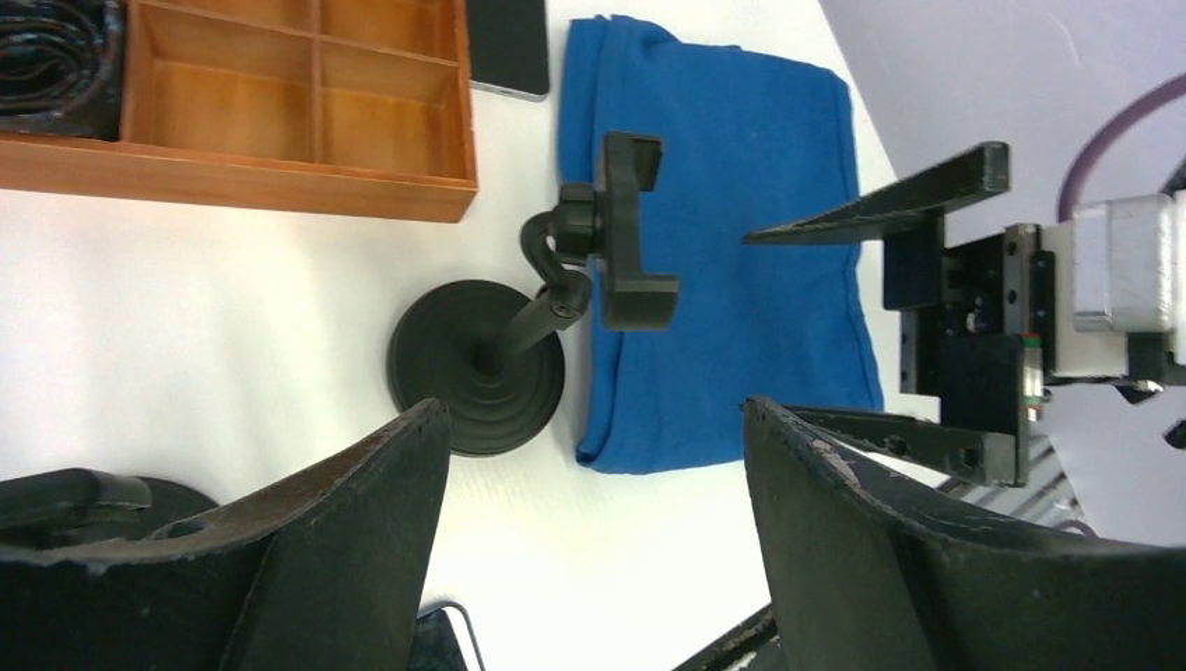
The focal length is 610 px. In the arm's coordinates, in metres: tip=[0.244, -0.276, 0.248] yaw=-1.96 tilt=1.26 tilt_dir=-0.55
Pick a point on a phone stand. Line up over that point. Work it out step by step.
Phone stand: pixel (476, 355)
Where the gripper would land: (412, 492)
Gap right in the image ~ 0.026 m
Gap up in the image ~ 0.080 m
Image right, in the arm's axes = (cos(yaw), sin(yaw)) = (cos(-1.96), sin(-1.96)) = (-0.379, -0.925)
Image up, in the arm's axes = (-sin(yaw), cos(yaw)) = (0.925, -0.379)
Move = gap right * image right + gap up * image up = 0.026 * (-0.379, -0.925) + 0.080 * (0.925, -0.379) = (0.064, -0.054) m
New position = tip + move = (0.244, -0.276) + (0.064, -0.054) = (0.308, -0.330) m
Length of the move = sqrt(0.064**2 + (-0.054)**2) = 0.084 m
Already lined up (within 0.02 m)? 0.084 >= 0.02, so no
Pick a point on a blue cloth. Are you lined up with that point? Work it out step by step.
Blue cloth: pixel (747, 112)
Where the gripper would land: (412, 492)
Gap right in the image ~ 0.226 m
Gap up in the image ~ 0.306 m
Image right, in the arm's axes = (cos(yaw), sin(yaw)) = (cos(-1.96), sin(-1.96)) = (-0.379, -0.925)
Image up, in the arm's axes = (-sin(yaw), cos(yaw)) = (0.925, -0.379)
Move = gap right * image right + gap up * image up = 0.226 * (-0.379, -0.925) + 0.306 * (0.925, -0.379) = (0.197, -0.325) m
New position = tip + move = (0.244, -0.276) + (0.197, -0.325) = (0.441, -0.601) m
Length of the move = sqrt(0.197**2 + (-0.325)**2) = 0.380 m
Lined up (within 0.02 m)? 0.380 >= 0.02, so no
